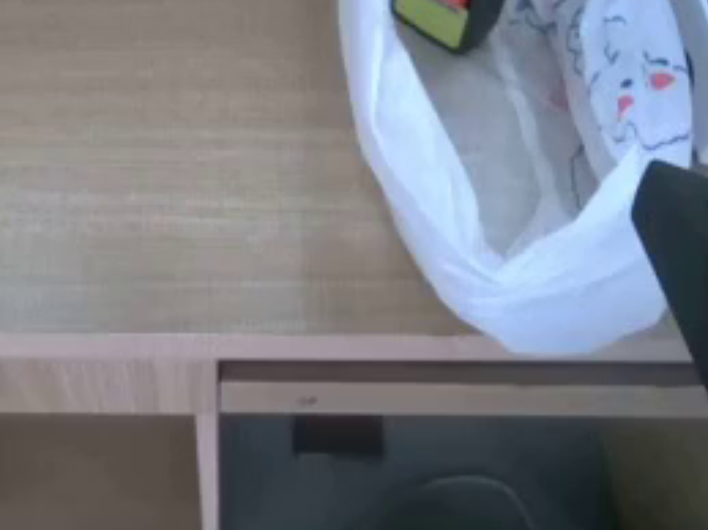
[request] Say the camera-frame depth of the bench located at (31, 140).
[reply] 491 mm.
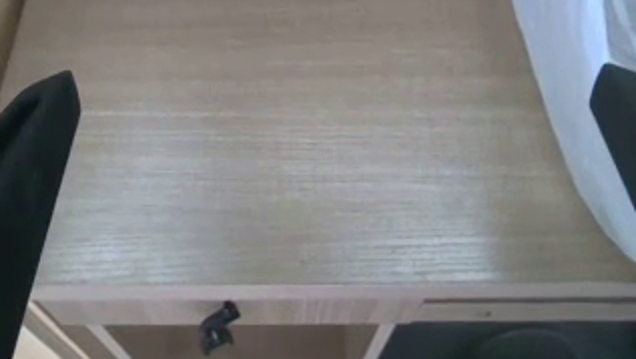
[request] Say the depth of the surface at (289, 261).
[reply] 426 mm.
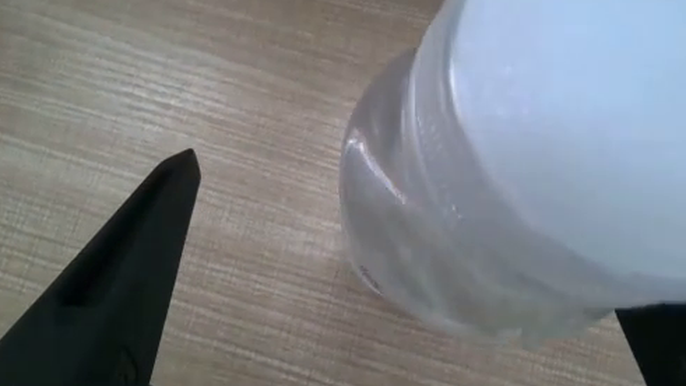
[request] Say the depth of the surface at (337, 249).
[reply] 233 mm.
